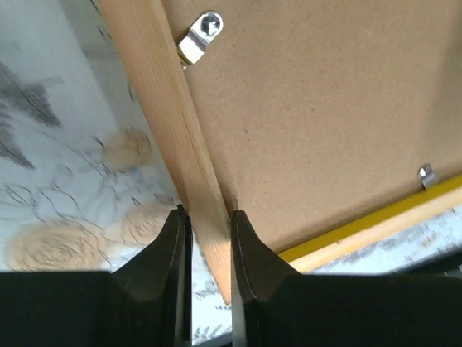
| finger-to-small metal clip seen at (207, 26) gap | 7.4 cm. |
